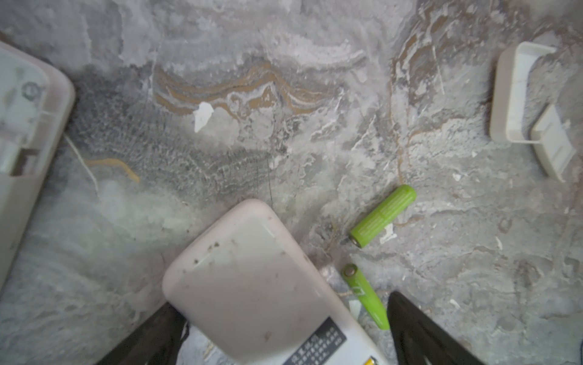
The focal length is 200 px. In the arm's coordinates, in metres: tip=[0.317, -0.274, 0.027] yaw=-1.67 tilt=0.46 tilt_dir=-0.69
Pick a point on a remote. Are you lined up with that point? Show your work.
Remote: at (252, 284)
Spot straight below the gripper: (283, 306)
Offset right in the image: about -0.014 m
Offset up in the image: about 0.014 m
Image right, in the arm's axes = (cos(yaw), sin(yaw)) = (cos(-1.67), sin(-1.67)) = (-0.099, -0.995)
Image up, in the arm's axes = (-sin(yaw), cos(yaw)) = (0.995, -0.099)
Move = offset right * image right + offset up * image up = -0.014 * (-0.099, -0.995) + 0.014 * (0.995, -0.099) = (0.015, 0.013) m
New position = tip + move = (0.317, -0.274) + (0.015, 0.013) = (0.332, -0.261) m
Length of the move = sqrt(0.015^2 + 0.013^2) = 0.01985 m
Lined up (within 0.02 m)? 0.01985 < 0.02, so yes
